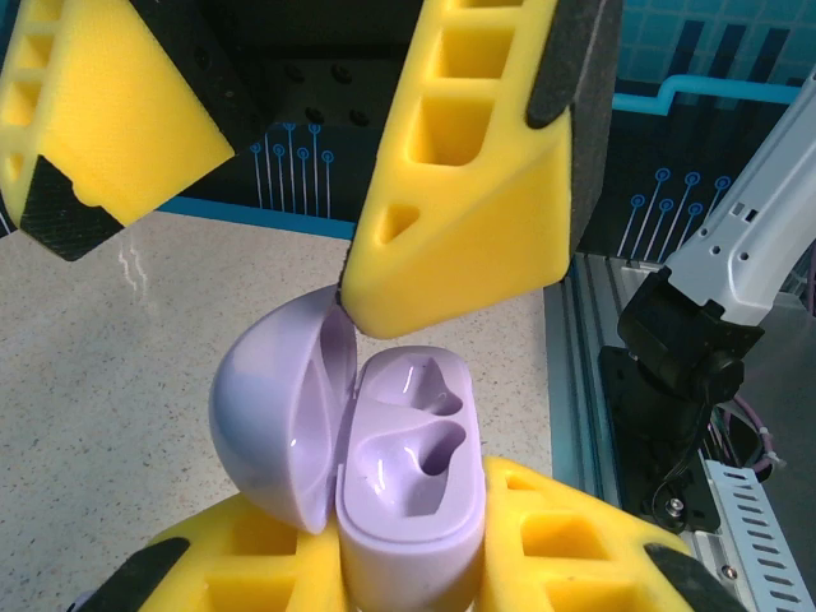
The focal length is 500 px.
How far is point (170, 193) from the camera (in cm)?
13.0
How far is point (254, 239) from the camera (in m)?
0.683
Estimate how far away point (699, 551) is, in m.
0.357
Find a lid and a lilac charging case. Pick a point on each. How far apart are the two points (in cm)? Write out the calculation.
Lid: at (284, 379), depth ~ 6.2 cm
Lilac charging case: at (384, 449), depth ~ 7.2 cm
Offset in the image plane ~ 1.7 cm
Depth offset = 7.2 - 6.2 = 1.0 cm
Straight-line distance = sqrt(offset in the image plane**2 + depth offset**2) = sqrt(1.7**2 + 1.0**2) = 2.0 cm
